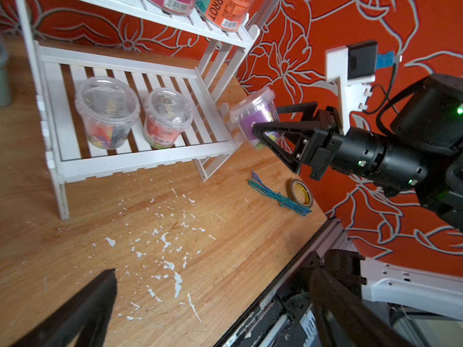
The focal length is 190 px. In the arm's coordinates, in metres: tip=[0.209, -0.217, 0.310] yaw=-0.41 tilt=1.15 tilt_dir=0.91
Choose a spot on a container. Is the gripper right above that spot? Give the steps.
Container: pixel (106, 101)
Where the gripper would land: (121, 302)
Gap right in the image ≈ -0.090 m
Gap up in the image ≈ 0.184 m
Image right, in the arm's axes = (cos(yaw), sin(yaw)) = (cos(-0.41), sin(-0.41)) = (0.917, -0.399)
Image up, in the arm's axes = (-sin(yaw), cos(yaw)) = (0.399, 0.917)
Move = gap right · image right + gap up · image up = -0.090 · (0.917, -0.399) + 0.184 · (0.399, 0.917) = (-0.009, 0.205) m
Target = tip + move = (0.209, -0.217) + (-0.009, 0.205) = (0.200, -0.012) m
Distance to move = √((-0.009)² + 0.205²) = 0.205 m
Lined up (within 0.02 m)? 0.205 ≥ 0.02, so no
